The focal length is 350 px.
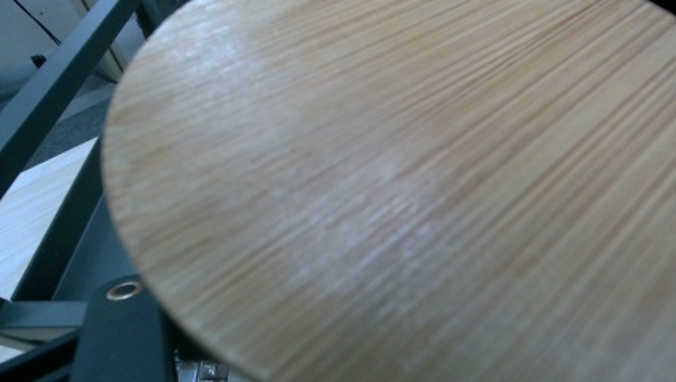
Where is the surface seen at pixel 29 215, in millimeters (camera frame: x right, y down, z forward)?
(-286, 23, 318)

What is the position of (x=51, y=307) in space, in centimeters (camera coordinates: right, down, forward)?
(-9.8, 4.0, 11.8)

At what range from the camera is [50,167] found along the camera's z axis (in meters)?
0.357

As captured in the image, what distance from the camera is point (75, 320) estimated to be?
115 mm

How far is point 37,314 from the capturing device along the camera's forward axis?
0.116 m

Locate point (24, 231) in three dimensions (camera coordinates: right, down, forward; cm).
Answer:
(-28.0, 3.6, 30.7)

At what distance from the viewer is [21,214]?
1.048 ft

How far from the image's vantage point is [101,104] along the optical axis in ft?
5.656

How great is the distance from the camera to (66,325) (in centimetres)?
11.4

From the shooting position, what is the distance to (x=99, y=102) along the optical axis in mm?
1730

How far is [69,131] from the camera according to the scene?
1.609 m

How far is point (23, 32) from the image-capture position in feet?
4.597
